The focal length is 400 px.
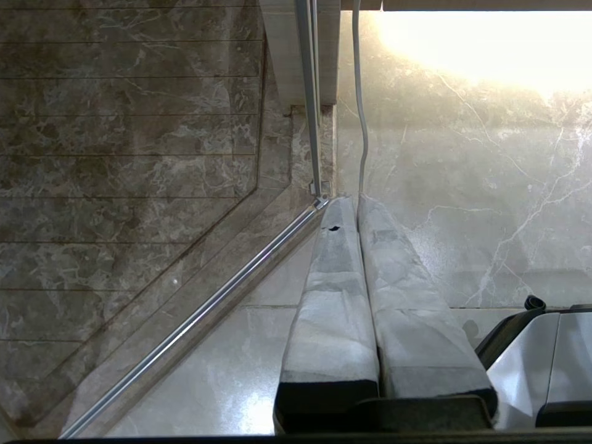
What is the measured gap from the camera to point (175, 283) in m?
0.634

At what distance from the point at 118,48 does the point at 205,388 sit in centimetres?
61.8

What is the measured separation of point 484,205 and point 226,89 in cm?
49.0

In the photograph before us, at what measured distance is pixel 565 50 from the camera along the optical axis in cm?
71.3

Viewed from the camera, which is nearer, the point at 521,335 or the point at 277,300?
the point at 521,335

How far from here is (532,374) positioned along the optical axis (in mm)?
383

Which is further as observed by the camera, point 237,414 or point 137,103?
point 137,103

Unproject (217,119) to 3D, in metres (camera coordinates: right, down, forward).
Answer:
(-0.136, -0.178, 0.706)

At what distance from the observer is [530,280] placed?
0.623 metres

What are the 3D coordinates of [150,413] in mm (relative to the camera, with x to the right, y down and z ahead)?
(-216, 286, 604)

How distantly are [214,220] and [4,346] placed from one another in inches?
14.37

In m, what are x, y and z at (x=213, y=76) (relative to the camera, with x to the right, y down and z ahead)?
(-0.148, -0.260, 0.727)

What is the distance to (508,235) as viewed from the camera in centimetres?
64.1

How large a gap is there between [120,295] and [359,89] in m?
0.526

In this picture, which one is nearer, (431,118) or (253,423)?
(253,423)

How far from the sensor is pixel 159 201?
670mm

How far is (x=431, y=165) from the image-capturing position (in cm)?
67.6

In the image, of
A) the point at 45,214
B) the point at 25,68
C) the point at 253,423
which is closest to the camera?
the point at 253,423

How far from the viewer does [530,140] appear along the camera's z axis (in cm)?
67.7

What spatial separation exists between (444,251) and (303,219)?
0.237 meters

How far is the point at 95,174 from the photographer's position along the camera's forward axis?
0.687 metres

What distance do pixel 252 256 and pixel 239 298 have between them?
6.9 centimetres

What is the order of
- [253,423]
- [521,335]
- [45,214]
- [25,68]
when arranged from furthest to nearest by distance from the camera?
1. [25,68]
2. [45,214]
3. [253,423]
4. [521,335]
